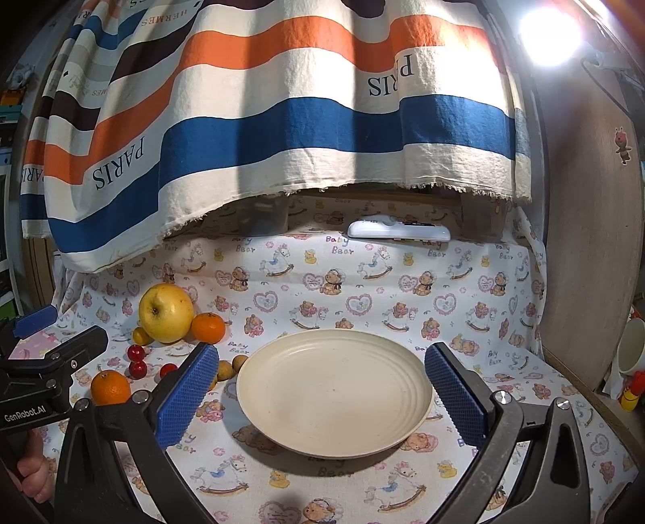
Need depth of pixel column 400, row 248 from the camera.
31.8 cm
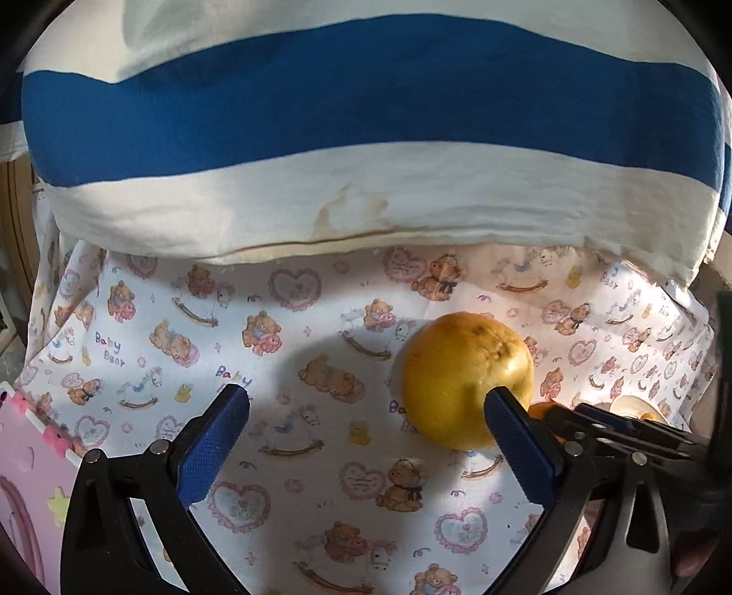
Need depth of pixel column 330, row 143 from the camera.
8.7 cm
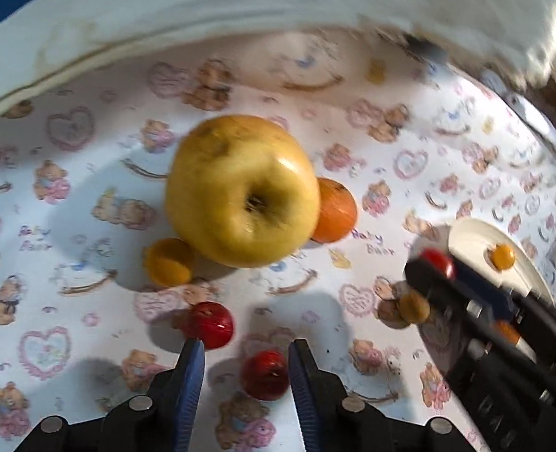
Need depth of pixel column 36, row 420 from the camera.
9.3 cm
